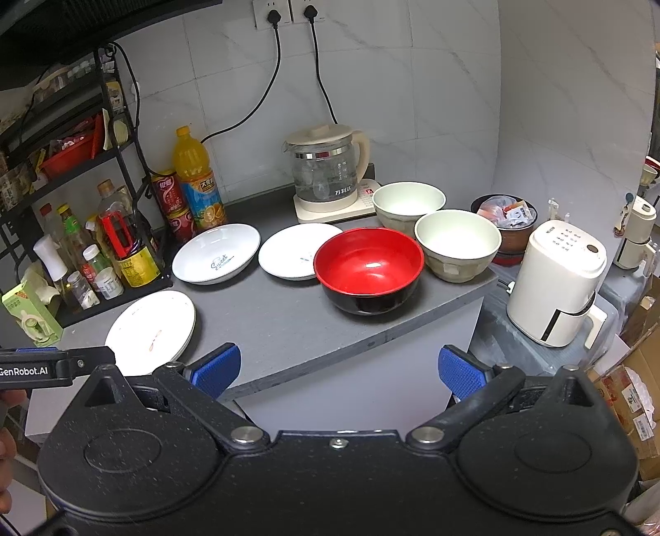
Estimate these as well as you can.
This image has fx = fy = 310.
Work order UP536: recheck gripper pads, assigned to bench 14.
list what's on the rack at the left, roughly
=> bottles, jars, a red container
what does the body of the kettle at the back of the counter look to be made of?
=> clear glass
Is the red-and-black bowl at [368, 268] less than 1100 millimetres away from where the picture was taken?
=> Yes.
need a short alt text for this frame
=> A black gripper faces a grey kitchen counter set with plates, bowls and a kettle.
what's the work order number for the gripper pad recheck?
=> UP536
